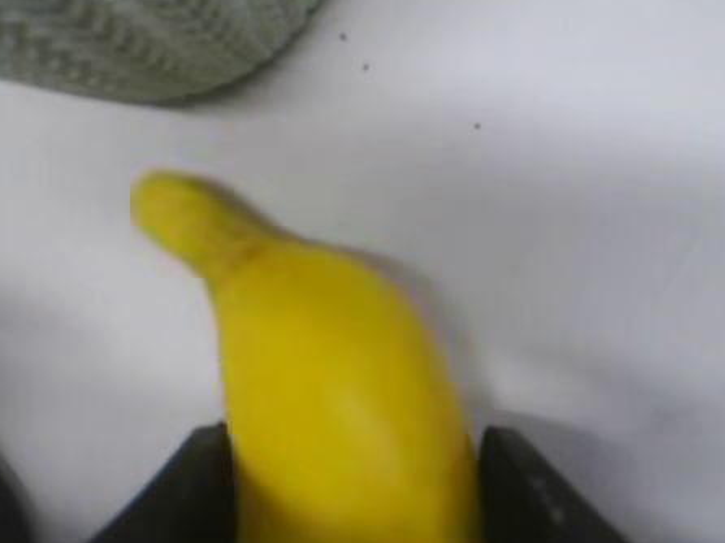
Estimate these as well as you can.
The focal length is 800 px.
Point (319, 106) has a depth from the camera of 5 in.
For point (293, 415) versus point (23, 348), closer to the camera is point (293, 415).
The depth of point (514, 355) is 5 in.
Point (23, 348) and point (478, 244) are 3 in apart.
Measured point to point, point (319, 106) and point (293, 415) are 2 in apart.
